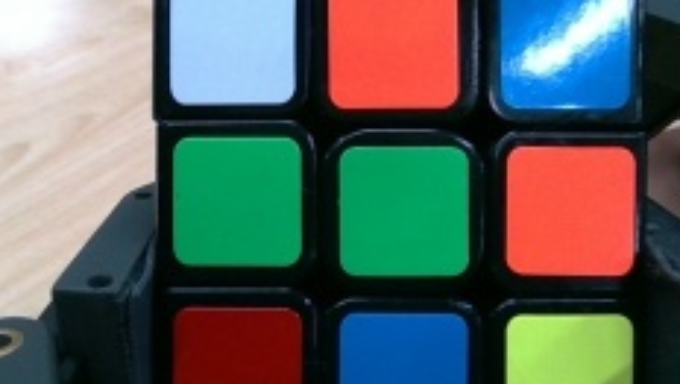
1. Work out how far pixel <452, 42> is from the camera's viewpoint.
Approx. 2.9 inches
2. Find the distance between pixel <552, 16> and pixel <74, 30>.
Approx. 14.1 inches
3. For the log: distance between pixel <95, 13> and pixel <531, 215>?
Approx. 15.1 inches
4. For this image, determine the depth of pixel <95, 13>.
Approx. 15.6 inches
